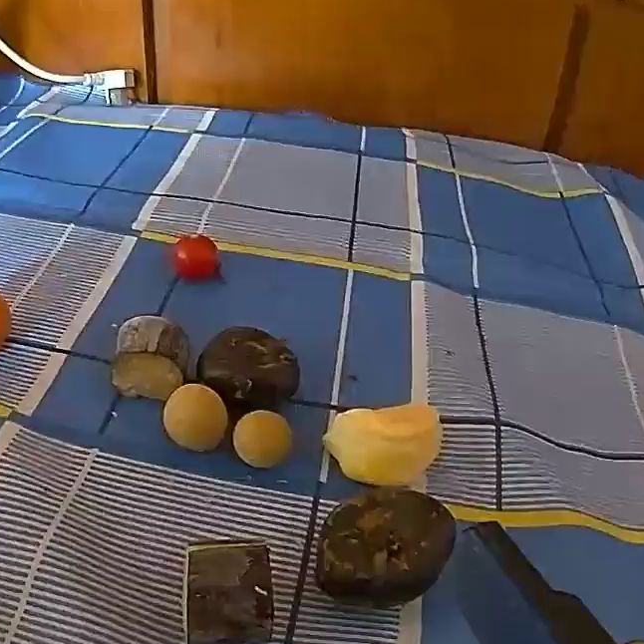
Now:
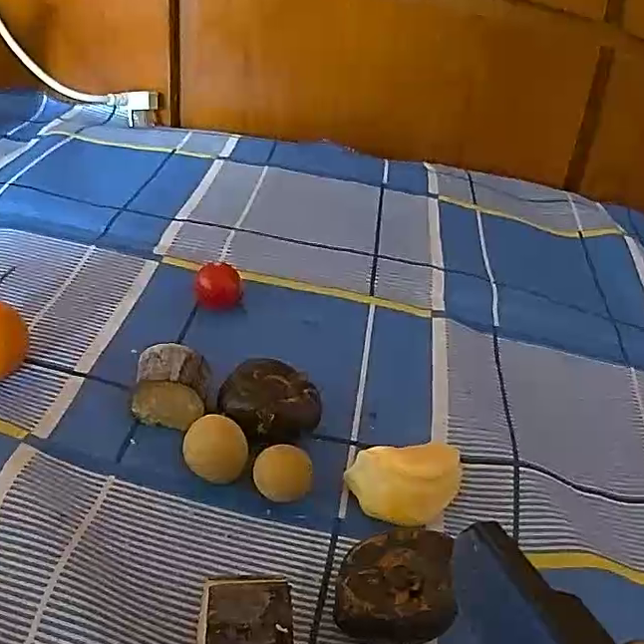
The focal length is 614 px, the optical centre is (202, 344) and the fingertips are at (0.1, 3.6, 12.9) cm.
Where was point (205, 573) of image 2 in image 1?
[187, 540]
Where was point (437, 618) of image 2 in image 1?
[418, 577]
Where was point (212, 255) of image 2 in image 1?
[190, 228]
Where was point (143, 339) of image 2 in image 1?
[122, 313]
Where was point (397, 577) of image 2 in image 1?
[377, 537]
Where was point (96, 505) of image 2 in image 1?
[80, 478]
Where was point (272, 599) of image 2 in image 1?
[251, 562]
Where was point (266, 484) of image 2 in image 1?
[246, 450]
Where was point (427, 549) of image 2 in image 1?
[407, 509]
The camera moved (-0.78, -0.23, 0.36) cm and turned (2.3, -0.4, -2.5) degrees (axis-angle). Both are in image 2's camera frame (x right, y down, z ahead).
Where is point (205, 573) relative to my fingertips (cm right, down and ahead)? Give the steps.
In image 1: (187, 540)
Lens distortion: small
With the camera's turn undone = (187, 540) rotated by (-2.3, 0.4, 2.5) degrees = (182, 567)
Shift in x = 182 - 205 = -23 px
Pixels from centre = 182 - 202 = -20 px
Depth = (focal length * move right - pixels from centre * move ahead) / shift = (614 * (-0.78) - (-20) * 0.36) / (-23) = (-478.92 - (-7.2)) / (-23) = -471.72 / (-23) = 20.5 cm
Right of the camera ≈ 0.1 cm
Down from the camera ≈ 8.1 cm
From the fingertips = (right, down, depth) - fingertips = (0.1, 8.1, 20.5) - (0.1, 3.6, 12.9) = (0.0, 4.5, 7.6) cm
Would closing now pinch that exact spot? no
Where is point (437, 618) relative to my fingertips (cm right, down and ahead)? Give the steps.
In image 1: (418, 577)
Lens distortion: too large to triangulate
Depth ≈ 17.0 cm
Right of the camera ≈ 7.4 cm
Down from the camera ≈ 8.7 cm
From the fingertips = (right, down, depth) - fingertips = (7.4, 8.7, 17.0) - (0.1, 3.6, 12.9) = (7.3, 5.1, 4.1) cm
Would closing now pinch that exact spot? no
